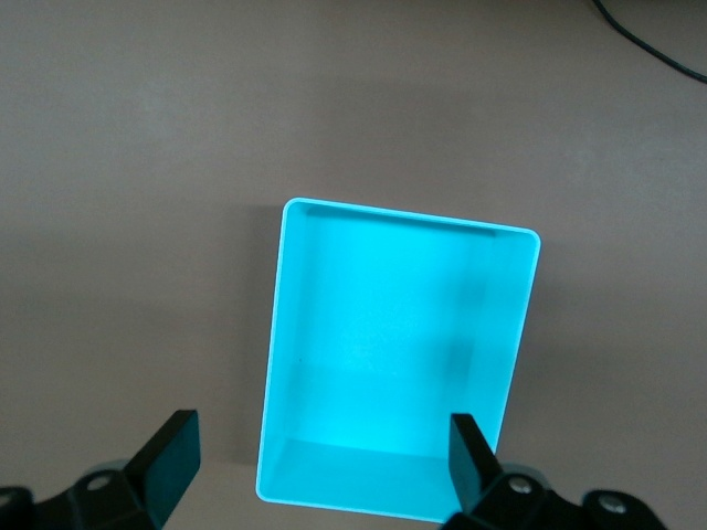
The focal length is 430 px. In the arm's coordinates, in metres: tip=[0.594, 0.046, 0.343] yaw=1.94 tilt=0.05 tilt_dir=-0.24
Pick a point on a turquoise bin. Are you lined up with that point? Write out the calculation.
Turquoise bin: pixel (399, 311)
Where the gripper would land: (351, 274)
Error right in the image ≈ 0.054 m
Error up in the image ≈ -0.046 m
Image right, in the arm's axes = (cos(yaw), sin(yaw)) = (cos(1.94), sin(1.94)) = (-0.361, 0.933)
Image up, in the arm's axes = (-sin(yaw), cos(yaw)) = (-0.933, -0.361)
Move = error right · image right + error up · image up = 0.054 · (-0.361, 0.933) + (-0.046) · (-0.933, -0.361) = (0.023, 0.067) m
Goal = tip + move = (0.594, 0.046) + (0.023, 0.067) = (0.617, 0.113) m
Distance to move = √(0.023² + 0.067²) = 0.071 m
Lined up (within 0.02 m)? 0.071 ≥ 0.02, so no
